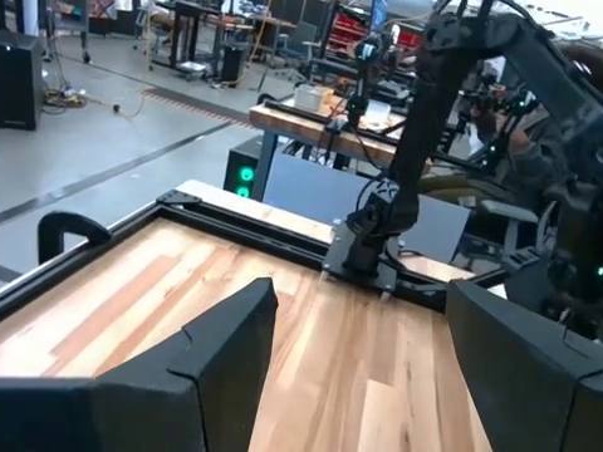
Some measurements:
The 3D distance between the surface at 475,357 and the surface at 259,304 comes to 5 centimeters.
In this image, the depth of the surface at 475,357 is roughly 9 centimeters.
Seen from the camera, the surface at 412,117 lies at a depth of 58 centimeters.
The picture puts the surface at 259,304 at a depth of 9 centimeters.
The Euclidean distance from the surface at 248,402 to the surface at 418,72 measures 56 centimeters.
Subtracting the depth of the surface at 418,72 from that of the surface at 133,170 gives 232 centimeters.
